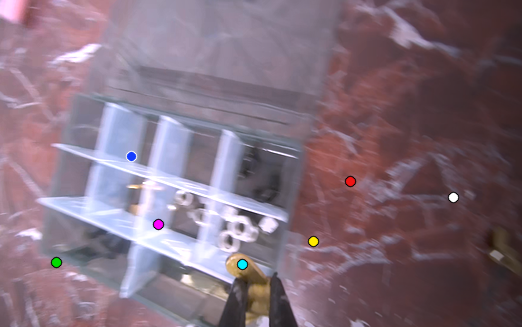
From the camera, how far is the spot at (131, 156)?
269 millimetres.
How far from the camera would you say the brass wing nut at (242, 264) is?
88 millimetres.
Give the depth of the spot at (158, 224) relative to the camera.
239 millimetres.
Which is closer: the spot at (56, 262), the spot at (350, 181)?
The spot at (350, 181).
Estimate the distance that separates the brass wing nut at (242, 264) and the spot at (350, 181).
176 millimetres.
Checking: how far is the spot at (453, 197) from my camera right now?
206 millimetres.
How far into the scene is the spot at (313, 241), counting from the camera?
228 millimetres.
